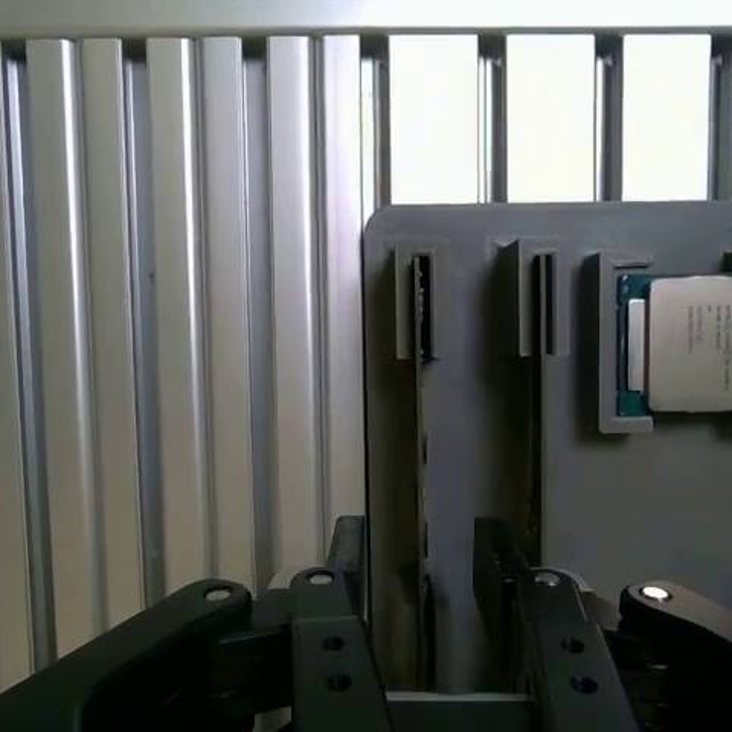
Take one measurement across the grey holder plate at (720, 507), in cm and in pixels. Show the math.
Actual span ≈ 13.2 cm
Edges: (613, 203), (618, 592)
Span in the image = √((618 − 613)² + (592 − 203)²) = 389 px
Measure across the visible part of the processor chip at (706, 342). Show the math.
Actual span ≈ 4.2 cm
Edges: (706, 276), (706, 410)
Span in the image = 410 − 276 = 134 px
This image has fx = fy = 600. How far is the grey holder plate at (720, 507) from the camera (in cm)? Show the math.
Distance = focal length × actual span ÷ span in the image = 600 × 13.2 ÷ 389 = 20.4 cm
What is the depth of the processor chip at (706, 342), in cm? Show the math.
Distance = focal length × actual span ÷ span in the image = 600 × 4.2 ÷ 134 = 18.8 cm
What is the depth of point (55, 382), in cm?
20.7
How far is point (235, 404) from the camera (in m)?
0.208
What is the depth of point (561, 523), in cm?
20.4
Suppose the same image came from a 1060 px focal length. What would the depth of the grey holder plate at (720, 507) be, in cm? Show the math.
Distance = focal length × actual span ÷ span in the image = 1060 × 13.2 ÷ 389 = 36.0 cm
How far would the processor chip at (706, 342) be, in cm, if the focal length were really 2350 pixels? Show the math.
Distance = focal length × actual span ÷ span in the image = 2350 × 4.2 ÷ 134 = 73.7 cm
